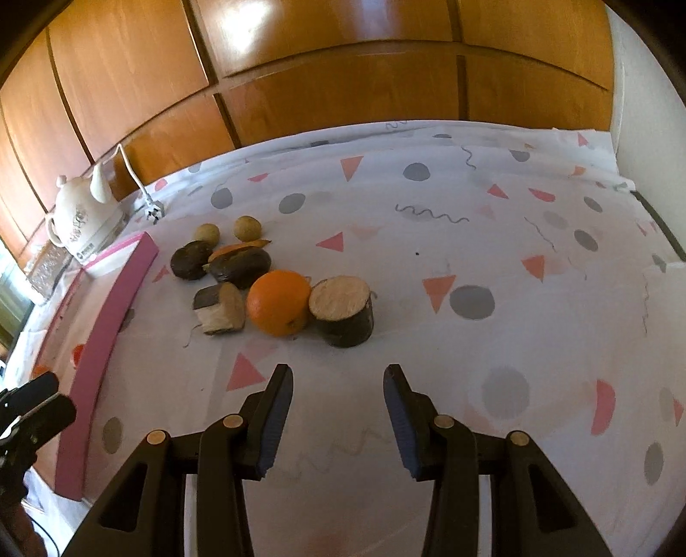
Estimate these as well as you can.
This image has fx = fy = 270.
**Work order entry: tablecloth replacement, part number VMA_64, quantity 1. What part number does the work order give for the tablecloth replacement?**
The work order gives the part number VMA_64.

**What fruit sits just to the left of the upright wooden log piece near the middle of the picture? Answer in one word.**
Orange

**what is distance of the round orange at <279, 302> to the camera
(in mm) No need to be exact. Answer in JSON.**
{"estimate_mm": 145}

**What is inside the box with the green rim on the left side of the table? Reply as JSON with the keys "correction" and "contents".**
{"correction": "The box on the left has a pink rim, not a green one.", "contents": "a small red object and an orange one, only partly visible"}

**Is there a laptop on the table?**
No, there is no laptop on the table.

